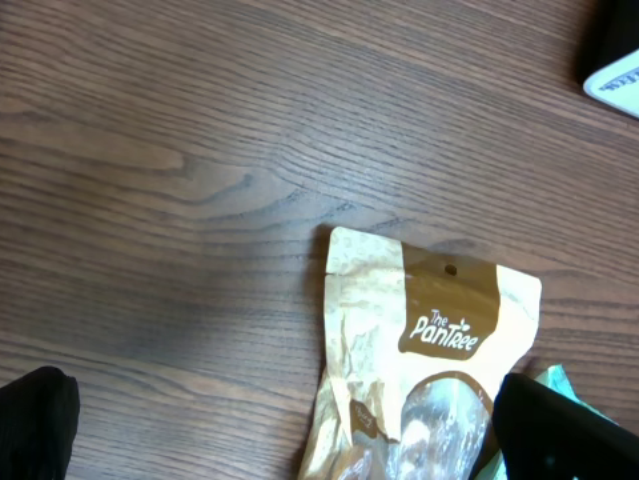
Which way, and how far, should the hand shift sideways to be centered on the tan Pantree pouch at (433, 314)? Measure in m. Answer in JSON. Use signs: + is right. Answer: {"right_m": 0.084}
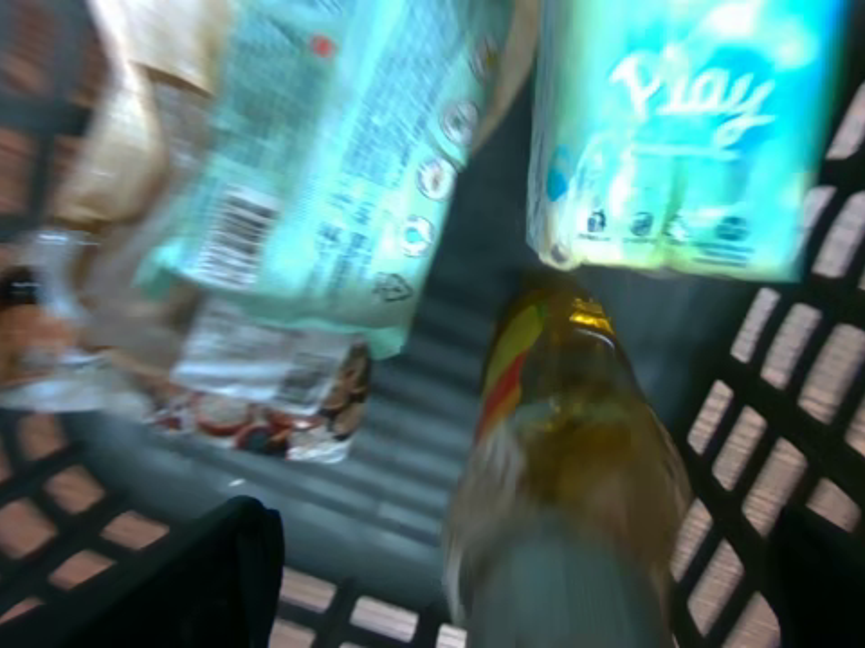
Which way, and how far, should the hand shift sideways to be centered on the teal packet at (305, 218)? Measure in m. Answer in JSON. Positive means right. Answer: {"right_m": -0.060}
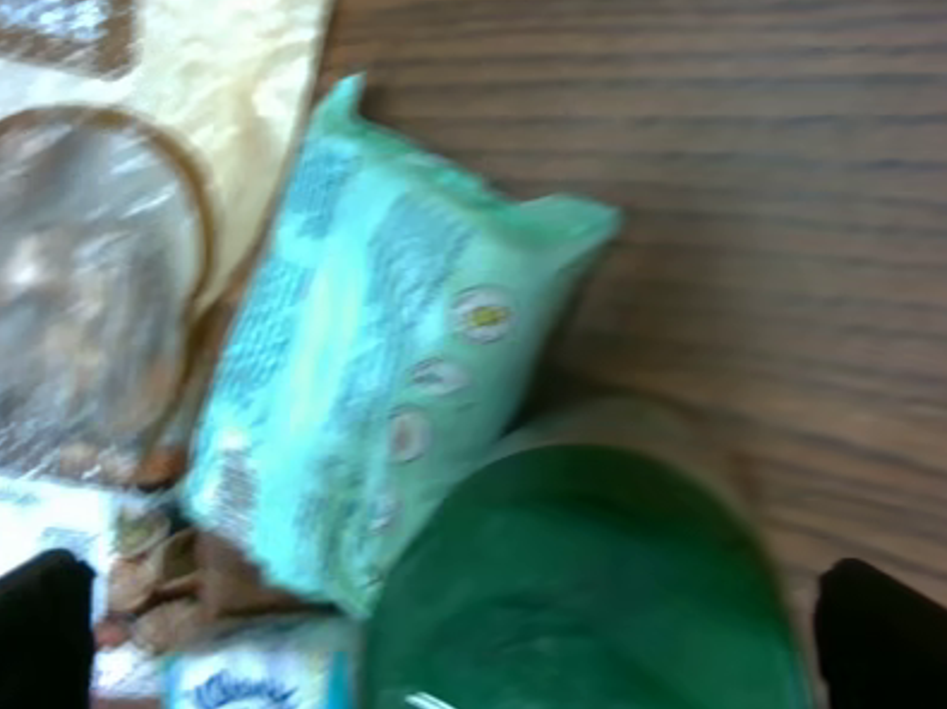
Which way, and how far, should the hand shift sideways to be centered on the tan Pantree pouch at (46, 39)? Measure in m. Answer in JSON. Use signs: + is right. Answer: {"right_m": -0.107}
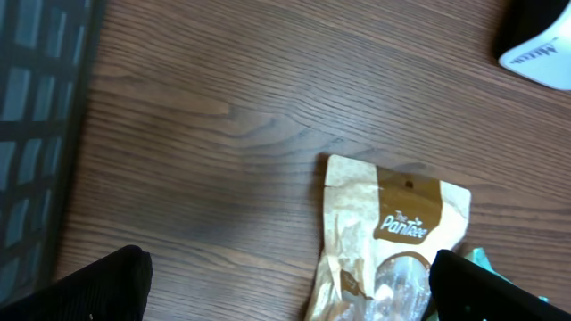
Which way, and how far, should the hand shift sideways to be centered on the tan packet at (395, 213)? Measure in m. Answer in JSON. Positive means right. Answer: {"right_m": 0.089}
